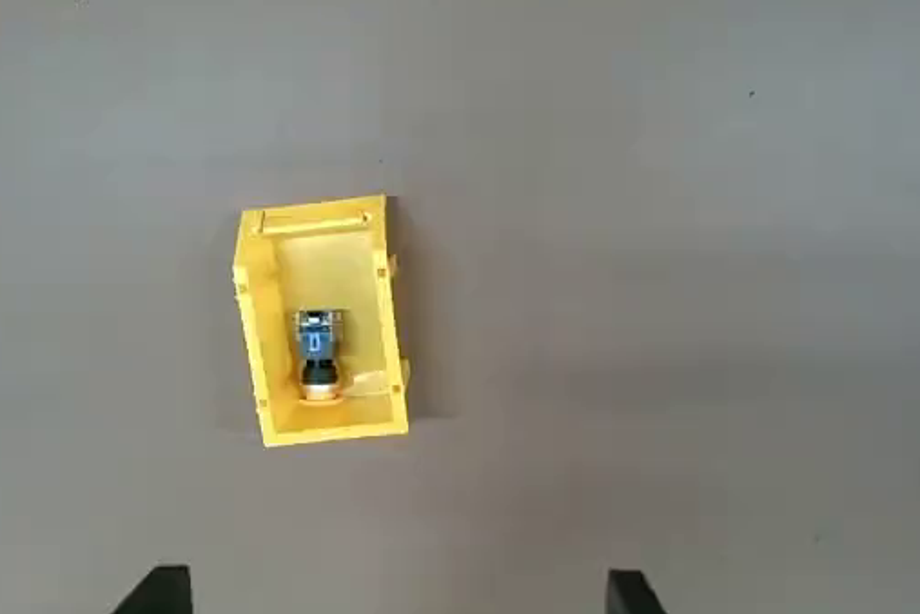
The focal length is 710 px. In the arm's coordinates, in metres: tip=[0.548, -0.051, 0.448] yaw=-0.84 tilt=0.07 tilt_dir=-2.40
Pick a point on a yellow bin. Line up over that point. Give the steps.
Yellow bin: at (269, 406)
Where the gripper would land: (439, 309)
Offset right in the image ≈ -0.126 m
Offset up in the image ≈ -0.061 m
Image right, in the arm's axes = (cos(yaw), sin(yaw)) = (cos(-0.84), sin(-0.84)) = (0.667, -0.745)
Image up, in the arm's axes = (-sin(yaw), cos(yaw)) = (0.745, 0.667)
Move = offset right · image right + offset up · image up = -0.126 · (0.667, -0.745) + (-0.061) · (0.745, 0.667) = (-0.129, 0.053) m
New position = tip + move = (0.548, -0.051) + (-0.129, 0.053) = (0.419, 0.002) m
Length of the move = √((-0.129)² + 0.053²) = 0.139 m
Lined up before the move (within 0.02 m)? 0.139 ≥ 0.02, so no
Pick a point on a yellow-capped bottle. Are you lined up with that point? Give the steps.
Yellow-capped bottle: at (316, 355)
Where the gripper would land: (439, 309)
Offset right in the image ≈ -0.097 m
Offset up in the image ≈ -0.030 m
Image right, in the arm's axes = (cos(yaw), sin(yaw)) = (cos(-0.84), sin(-0.84)) = (0.667, -0.745)
Image up, in the arm's axes = (-sin(yaw), cos(yaw)) = (0.745, 0.667)
Move = offset right · image right + offset up · image up = -0.097 · (0.667, -0.745) + (-0.030) · (0.745, 0.667) = (-0.087, 0.052) m
New position = tip + move = (0.548, -0.051) + (-0.087, 0.052) = (0.461, 0.001) m
Length of the move = √((-0.087)² + 0.052²) = 0.101 m
Lined up (within 0.02 m)? 0.101 ≥ 0.02, so no
